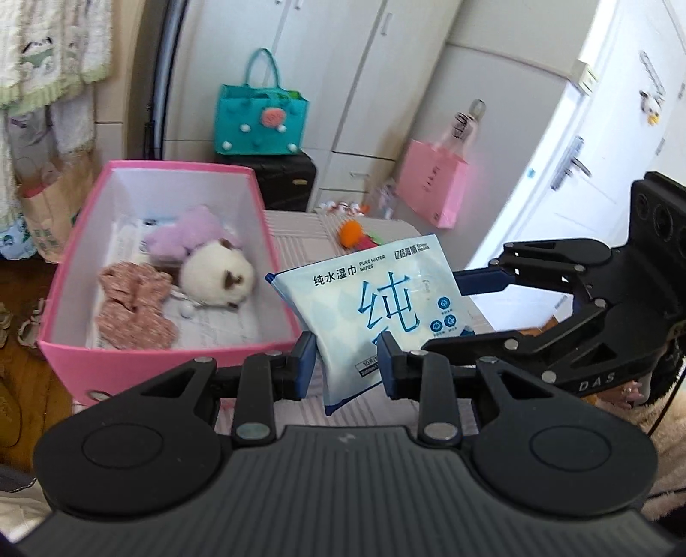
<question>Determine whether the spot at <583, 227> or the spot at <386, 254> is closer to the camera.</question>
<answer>the spot at <386, 254></answer>
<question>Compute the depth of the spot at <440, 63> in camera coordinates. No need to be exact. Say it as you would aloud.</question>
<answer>one hundred seventeen centimetres</answer>
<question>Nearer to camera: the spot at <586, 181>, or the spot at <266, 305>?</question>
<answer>the spot at <266, 305></answer>
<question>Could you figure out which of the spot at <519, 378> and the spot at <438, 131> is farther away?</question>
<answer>the spot at <438, 131></answer>
